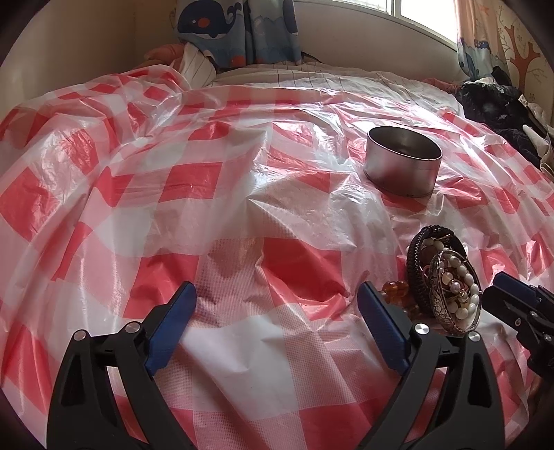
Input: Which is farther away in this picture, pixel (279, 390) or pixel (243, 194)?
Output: pixel (243, 194)
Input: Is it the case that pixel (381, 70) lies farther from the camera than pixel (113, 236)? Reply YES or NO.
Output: YES
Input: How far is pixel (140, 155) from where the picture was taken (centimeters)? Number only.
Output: 23.8
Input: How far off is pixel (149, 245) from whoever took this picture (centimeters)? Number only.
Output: 15.1
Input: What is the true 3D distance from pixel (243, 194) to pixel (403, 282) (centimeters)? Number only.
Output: 12.8
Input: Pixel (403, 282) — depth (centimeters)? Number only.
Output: 12.5
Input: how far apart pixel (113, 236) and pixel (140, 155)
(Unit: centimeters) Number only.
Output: 14.2
